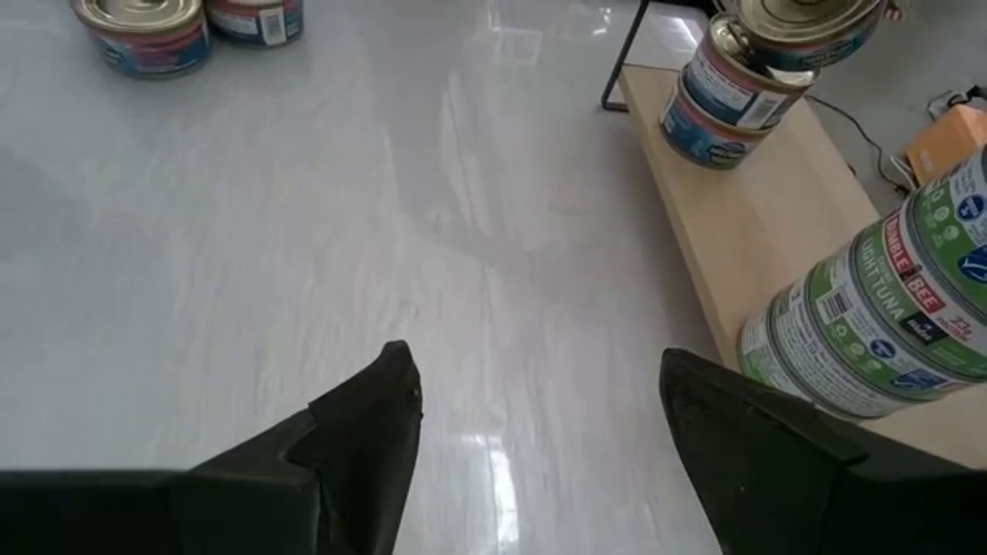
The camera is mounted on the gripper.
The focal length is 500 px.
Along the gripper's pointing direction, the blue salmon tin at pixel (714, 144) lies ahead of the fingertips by 11.8 inches.
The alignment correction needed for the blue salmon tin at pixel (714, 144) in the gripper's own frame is 5.9 inches right and 0.8 inches up.
